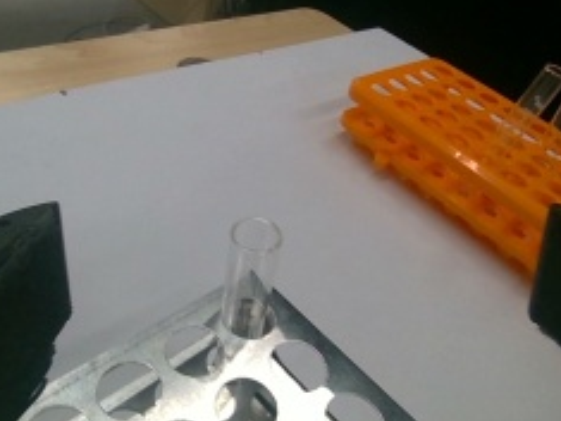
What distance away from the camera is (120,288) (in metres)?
0.257

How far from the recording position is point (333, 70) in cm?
50.5

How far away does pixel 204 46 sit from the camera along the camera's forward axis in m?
0.520

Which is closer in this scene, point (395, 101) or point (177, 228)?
point (177, 228)

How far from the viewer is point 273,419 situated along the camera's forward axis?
150 mm

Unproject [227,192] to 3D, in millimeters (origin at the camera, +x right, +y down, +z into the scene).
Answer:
(-35, -12, 334)

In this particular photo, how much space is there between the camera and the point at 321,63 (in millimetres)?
510

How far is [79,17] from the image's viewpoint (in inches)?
71.87

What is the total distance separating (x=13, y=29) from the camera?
1660 millimetres

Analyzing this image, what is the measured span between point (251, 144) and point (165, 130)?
0.063 meters

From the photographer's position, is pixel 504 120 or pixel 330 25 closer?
pixel 504 120

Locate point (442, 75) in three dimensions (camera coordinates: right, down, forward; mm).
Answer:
(132, -111, 437)

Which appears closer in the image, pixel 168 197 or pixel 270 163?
pixel 168 197

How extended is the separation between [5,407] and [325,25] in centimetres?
63.2

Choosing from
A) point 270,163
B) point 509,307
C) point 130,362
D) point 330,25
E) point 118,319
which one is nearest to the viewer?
point 130,362

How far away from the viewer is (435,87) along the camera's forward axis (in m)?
0.418

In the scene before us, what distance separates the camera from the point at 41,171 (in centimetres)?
30.2

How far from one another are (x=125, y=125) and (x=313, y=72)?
204 mm

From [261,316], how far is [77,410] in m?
0.063

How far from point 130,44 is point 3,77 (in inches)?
5.08

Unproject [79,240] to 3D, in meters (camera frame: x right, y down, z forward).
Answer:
(-0.108, 0.016, 0.272)

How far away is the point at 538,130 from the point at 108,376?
0.371 metres

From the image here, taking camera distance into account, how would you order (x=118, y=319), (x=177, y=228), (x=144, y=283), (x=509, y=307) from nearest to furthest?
(x=118, y=319), (x=144, y=283), (x=177, y=228), (x=509, y=307)
